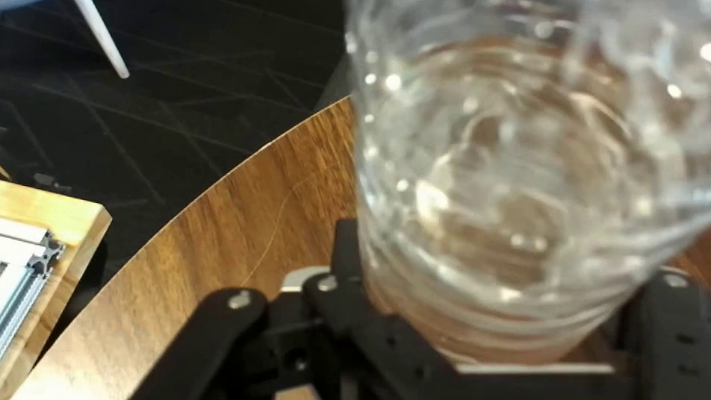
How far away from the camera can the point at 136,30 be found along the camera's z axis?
5.311 ft

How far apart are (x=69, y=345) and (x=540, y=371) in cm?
18.9

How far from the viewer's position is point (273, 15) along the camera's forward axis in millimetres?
1663

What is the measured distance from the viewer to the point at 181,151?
4.649 ft

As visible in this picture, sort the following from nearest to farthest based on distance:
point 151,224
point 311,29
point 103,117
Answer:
point 151,224 → point 103,117 → point 311,29

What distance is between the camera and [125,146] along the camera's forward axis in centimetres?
142.1

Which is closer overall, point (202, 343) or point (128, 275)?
point (202, 343)

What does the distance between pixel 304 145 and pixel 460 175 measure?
0.15m

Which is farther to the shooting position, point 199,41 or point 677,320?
point 199,41

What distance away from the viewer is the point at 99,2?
5.475 ft

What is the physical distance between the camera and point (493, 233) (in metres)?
0.12

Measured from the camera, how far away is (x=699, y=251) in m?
0.24

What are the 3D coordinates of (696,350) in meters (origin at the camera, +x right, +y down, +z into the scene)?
(0.057, 0.025, 0.092)

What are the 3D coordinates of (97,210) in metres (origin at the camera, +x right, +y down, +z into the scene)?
(-0.245, 0.009, 0.529)

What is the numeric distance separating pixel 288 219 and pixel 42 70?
5.203ft

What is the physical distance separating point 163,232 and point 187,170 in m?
1.20

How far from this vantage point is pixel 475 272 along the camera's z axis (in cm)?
12.2

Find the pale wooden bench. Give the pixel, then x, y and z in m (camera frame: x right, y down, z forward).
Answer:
[57,207], at (-0.280, 0.007, 0.524)
